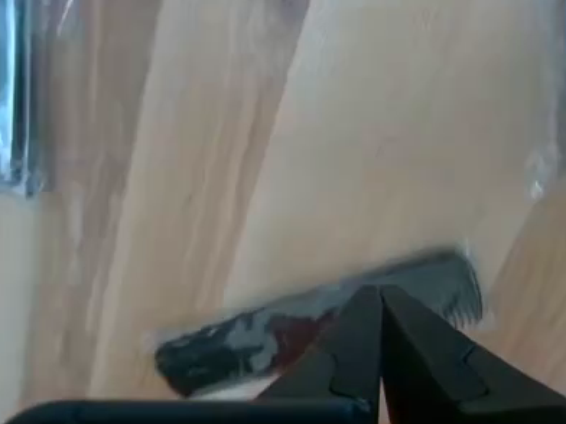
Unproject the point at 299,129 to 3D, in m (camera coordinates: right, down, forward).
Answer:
(0.006, -0.026, 0.150)

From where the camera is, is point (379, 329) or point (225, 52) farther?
point (225, 52)

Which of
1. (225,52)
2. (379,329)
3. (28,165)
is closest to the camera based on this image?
(379,329)

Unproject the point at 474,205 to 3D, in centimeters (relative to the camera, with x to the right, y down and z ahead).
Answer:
(6.1, -0.2, 14.4)

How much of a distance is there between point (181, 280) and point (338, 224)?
6.3cm

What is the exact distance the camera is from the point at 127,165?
0.17 m

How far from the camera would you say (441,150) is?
0.463 ft

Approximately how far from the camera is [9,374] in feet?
0.70

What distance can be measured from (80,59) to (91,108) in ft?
0.05

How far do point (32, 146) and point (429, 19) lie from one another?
13.4 cm

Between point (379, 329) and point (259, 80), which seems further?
point (259, 80)

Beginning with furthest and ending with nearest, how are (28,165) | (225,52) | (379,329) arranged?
(28,165) > (225,52) > (379,329)

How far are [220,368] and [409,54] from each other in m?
0.13

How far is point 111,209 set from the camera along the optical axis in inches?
6.88

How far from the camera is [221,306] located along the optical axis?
0.581 ft

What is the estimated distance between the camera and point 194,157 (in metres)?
0.16

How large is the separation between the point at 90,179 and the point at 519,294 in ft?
0.50

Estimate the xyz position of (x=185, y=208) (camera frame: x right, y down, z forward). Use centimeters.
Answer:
(-3.3, -0.1, 16.8)

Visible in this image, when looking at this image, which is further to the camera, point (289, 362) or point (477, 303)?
point (289, 362)

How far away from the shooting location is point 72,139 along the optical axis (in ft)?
0.56

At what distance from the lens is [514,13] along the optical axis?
0.12 meters

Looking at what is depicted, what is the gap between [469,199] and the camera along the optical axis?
0.14 metres

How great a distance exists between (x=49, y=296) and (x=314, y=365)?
0.16 m
